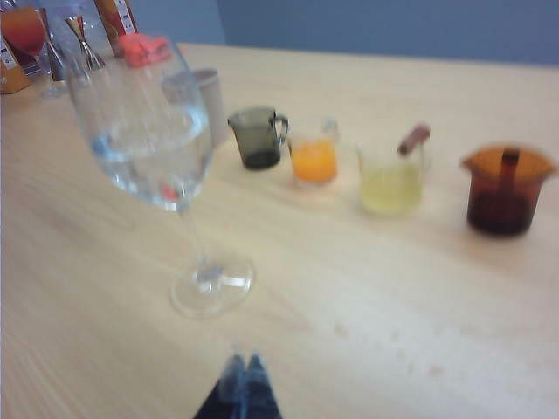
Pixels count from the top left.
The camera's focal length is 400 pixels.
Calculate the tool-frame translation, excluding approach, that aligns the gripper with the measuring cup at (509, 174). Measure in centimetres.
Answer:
Right: 18.0 cm, down: 5.8 cm.
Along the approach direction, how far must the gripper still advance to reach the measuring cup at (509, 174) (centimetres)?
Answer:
22.1 cm.
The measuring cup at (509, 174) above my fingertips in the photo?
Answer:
Yes.
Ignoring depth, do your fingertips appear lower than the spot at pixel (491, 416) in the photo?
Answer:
No.
